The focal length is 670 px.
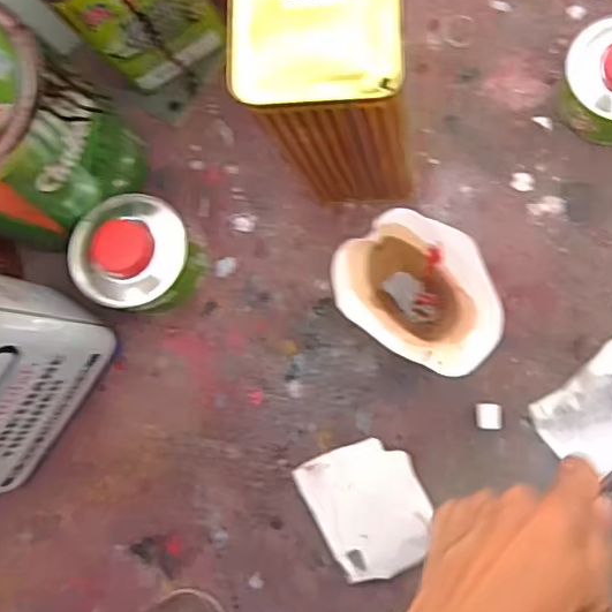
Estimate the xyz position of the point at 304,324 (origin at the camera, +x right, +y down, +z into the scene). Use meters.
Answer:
(0.001, 0.015, 0.639)

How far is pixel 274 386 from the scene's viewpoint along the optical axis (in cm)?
63.7

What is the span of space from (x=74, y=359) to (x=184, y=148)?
0.230 metres

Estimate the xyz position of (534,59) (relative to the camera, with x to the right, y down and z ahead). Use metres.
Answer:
(0.227, -0.246, 0.626)

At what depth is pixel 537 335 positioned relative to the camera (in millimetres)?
593

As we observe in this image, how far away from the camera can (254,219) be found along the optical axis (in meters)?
0.664

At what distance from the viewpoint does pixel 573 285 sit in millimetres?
588

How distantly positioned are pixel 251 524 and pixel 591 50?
1.685ft

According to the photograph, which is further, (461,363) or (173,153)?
(173,153)

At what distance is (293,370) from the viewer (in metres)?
0.636

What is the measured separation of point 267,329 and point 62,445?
0.212 meters

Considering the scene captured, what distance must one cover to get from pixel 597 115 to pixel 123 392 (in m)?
0.499

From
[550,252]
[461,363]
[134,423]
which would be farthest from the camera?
[134,423]

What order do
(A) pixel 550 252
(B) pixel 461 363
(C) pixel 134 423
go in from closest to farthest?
(B) pixel 461 363, (A) pixel 550 252, (C) pixel 134 423

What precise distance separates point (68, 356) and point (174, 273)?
0.350 ft

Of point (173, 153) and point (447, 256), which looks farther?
point (173, 153)

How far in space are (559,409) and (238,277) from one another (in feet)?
1.047

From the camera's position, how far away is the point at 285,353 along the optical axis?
639mm

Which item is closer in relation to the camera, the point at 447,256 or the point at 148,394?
the point at 447,256

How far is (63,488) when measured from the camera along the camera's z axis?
671mm

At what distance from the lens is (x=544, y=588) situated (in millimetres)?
327

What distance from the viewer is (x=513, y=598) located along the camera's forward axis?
1.062 ft

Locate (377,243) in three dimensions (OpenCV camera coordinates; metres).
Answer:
(0.056, -0.048, 0.510)
